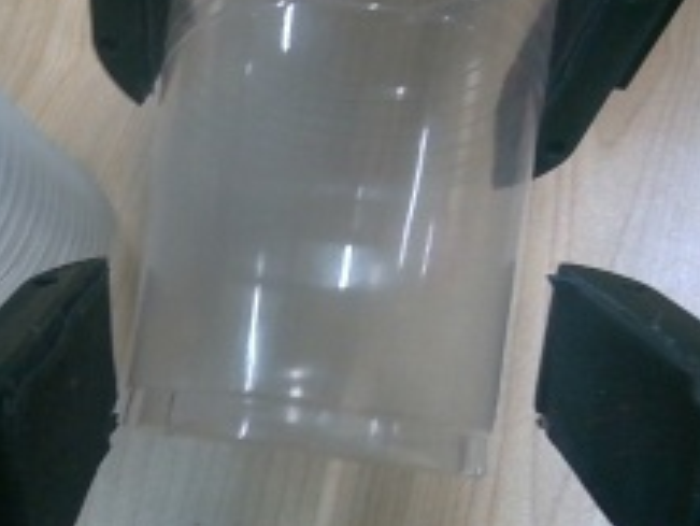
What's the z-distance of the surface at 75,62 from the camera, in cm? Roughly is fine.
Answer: 24cm.
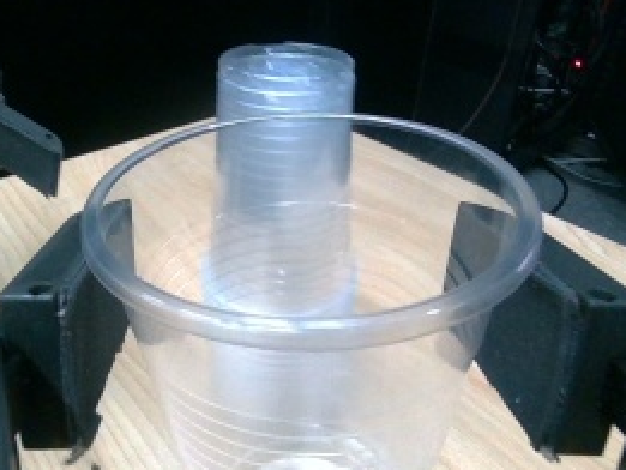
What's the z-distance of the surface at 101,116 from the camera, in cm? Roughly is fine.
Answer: 102cm.
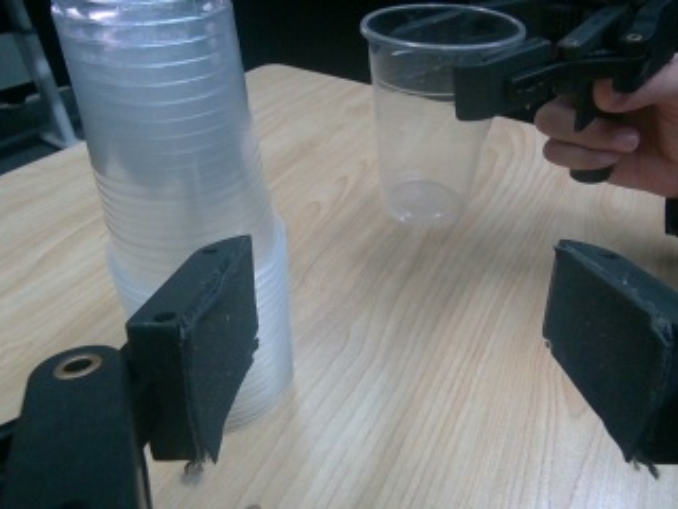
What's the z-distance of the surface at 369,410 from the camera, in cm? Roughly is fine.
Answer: 23cm.
